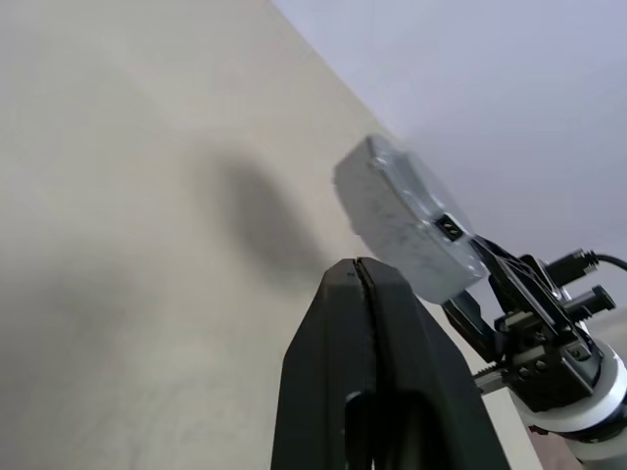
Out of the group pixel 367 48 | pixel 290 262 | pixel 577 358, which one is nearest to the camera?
pixel 577 358

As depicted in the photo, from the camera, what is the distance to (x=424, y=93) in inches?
27.27

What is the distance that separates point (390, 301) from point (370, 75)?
66.0 cm

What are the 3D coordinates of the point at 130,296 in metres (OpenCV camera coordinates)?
(-0.080, 0.026, 0.169)

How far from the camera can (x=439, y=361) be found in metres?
0.061

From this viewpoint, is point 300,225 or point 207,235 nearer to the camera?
point 207,235

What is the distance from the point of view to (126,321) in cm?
16.2

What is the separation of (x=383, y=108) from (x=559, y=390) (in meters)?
0.595

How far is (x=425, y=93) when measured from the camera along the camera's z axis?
2.273ft

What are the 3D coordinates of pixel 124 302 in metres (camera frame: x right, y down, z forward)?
(-0.080, 0.028, 0.165)

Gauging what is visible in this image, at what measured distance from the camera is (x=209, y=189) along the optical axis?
0.815 feet

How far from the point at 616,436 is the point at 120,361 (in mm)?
251

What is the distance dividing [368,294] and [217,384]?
0.132 m

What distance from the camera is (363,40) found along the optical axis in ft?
2.003

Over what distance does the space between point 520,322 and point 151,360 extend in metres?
0.187

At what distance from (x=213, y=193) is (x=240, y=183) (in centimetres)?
3.2

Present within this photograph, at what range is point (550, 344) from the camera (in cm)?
19.9

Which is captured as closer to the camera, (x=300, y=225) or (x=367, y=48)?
(x=300, y=225)

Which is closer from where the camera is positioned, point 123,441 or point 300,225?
point 123,441

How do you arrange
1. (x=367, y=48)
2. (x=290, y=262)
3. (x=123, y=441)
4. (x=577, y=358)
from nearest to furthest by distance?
1. (x=123, y=441)
2. (x=577, y=358)
3. (x=290, y=262)
4. (x=367, y=48)

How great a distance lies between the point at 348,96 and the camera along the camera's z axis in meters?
0.685

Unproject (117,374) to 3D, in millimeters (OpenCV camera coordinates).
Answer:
(-75, 53, 147)

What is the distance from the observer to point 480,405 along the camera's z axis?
60 millimetres
